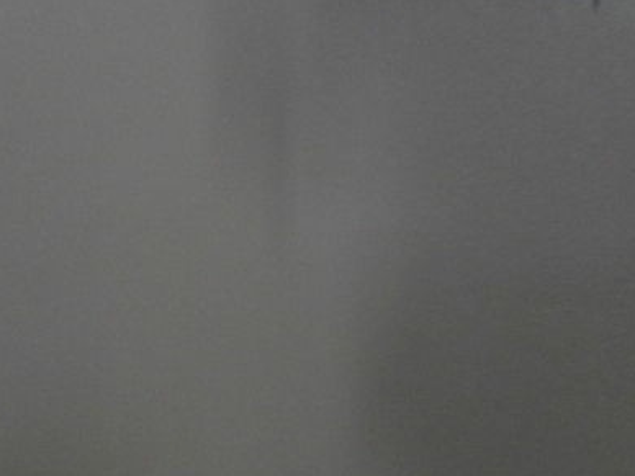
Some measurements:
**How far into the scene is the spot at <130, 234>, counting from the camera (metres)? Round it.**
0.35 m.

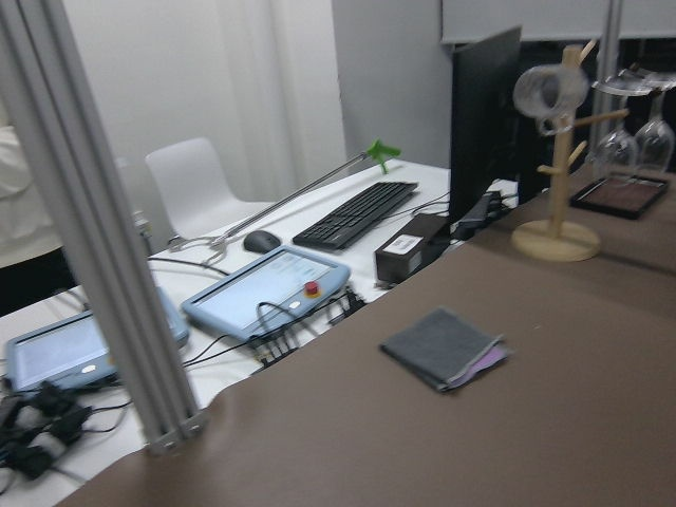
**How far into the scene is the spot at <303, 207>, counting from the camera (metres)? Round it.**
1.45 m.

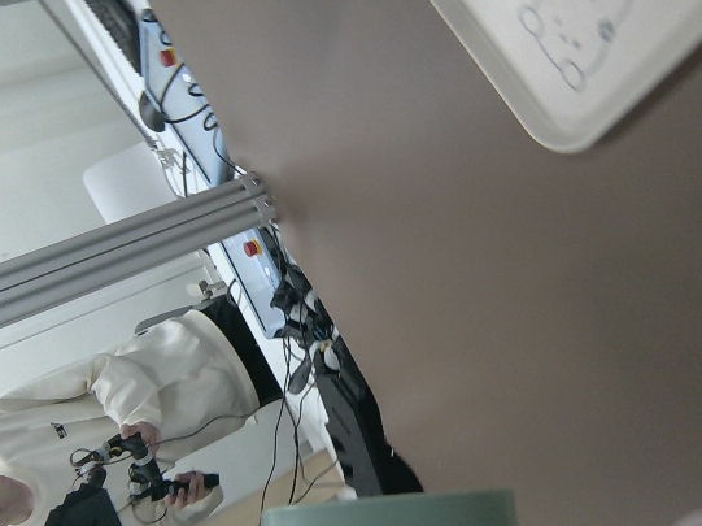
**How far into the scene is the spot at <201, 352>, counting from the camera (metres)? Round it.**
1.68 m.

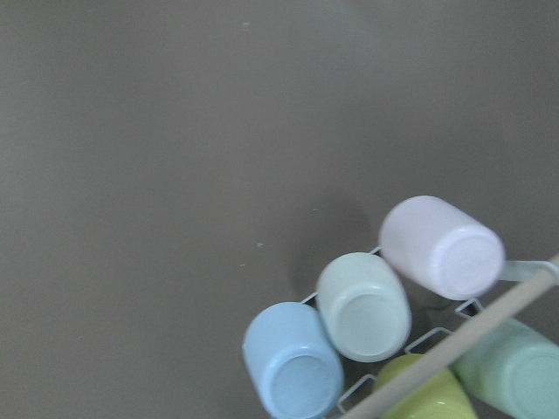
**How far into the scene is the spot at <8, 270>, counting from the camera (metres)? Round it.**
0.41 m.

